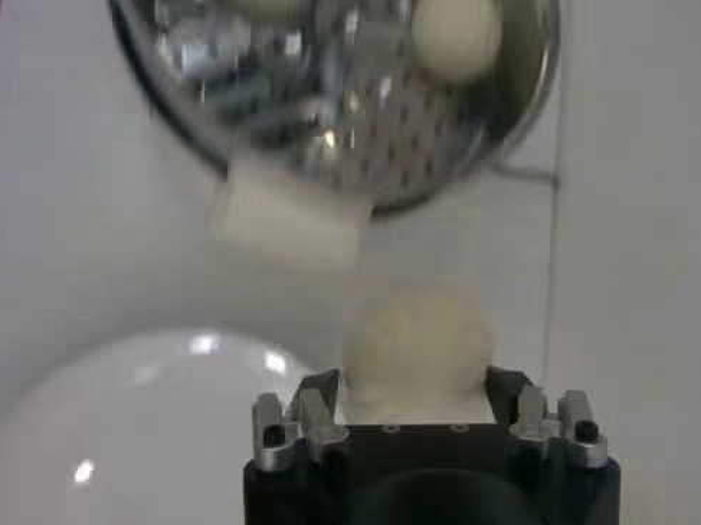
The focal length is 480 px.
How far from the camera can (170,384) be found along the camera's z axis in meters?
0.423

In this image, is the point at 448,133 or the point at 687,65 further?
the point at 687,65

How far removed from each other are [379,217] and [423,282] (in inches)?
7.75

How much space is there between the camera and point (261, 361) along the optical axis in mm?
435

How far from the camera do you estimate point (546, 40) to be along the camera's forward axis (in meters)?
0.337

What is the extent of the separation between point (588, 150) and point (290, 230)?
1.601ft

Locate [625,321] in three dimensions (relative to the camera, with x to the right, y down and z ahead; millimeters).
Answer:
(360, 77, 588)

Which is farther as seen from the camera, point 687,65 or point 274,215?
point 687,65

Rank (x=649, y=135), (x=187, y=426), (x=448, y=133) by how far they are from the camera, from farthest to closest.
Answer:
(x=649, y=135)
(x=187, y=426)
(x=448, y=133)

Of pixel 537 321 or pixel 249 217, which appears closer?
pixel 249 217

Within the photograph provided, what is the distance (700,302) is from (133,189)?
28.93 inches

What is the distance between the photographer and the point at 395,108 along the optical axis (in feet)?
1.198

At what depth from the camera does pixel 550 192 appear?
1.924 ft

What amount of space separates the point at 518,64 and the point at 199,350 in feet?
1.160

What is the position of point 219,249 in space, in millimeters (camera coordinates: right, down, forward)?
(-122, -12, 458)

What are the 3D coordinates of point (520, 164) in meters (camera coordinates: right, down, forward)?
(0.212, -0.122, 0.577)

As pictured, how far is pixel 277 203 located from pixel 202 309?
0.684ft

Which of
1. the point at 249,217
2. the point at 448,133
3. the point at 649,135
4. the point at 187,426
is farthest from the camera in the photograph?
the point at 649,135

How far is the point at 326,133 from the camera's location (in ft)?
1.133

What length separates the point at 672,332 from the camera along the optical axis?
24.22 inches

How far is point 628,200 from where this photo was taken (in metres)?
0.611

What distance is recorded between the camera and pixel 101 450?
1.325 ft

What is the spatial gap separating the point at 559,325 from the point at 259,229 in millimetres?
424
